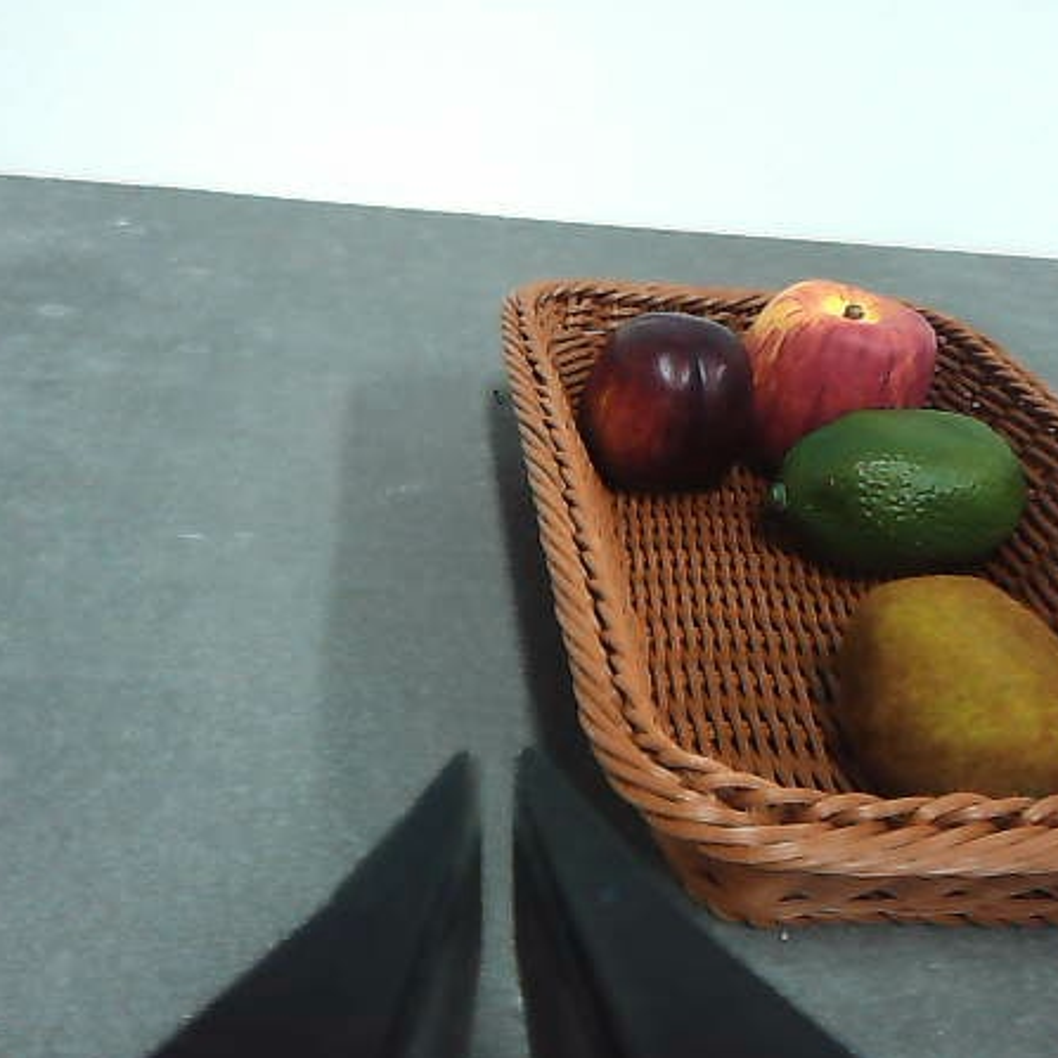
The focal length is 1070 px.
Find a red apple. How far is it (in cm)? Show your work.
Pixel: (839, 363)
Opposite edges: (750, 383), (926, 320)
Span in pixels = sqrt((926 - 750)^2 + (383 - 320)^2) = 187 px
True span: about 6.6 cm
Distance = focal length * true span / span in pixels = 1070 * 6.6 / 187 = 37.8 cm
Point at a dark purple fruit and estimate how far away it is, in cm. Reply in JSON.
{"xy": [663, 396], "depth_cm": 37.0}
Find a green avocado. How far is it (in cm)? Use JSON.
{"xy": [900, 488], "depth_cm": 33.9}
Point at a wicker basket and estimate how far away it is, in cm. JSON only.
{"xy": [668, 775], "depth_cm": 20.5}
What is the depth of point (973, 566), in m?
0.364
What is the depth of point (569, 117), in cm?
68.4
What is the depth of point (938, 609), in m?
0.274
